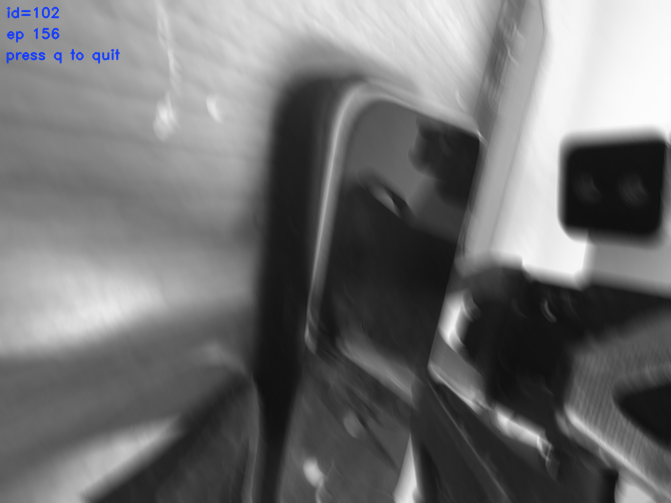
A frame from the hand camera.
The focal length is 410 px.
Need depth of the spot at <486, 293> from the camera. Roughly 6.6 in
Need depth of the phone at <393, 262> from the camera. Roughly 4.1 in
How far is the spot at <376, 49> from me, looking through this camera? Roughly 4.4 in
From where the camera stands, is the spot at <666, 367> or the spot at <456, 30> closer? The spot at <666, 367>
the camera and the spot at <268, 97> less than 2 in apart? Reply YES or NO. NO
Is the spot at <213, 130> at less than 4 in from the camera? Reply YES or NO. YES
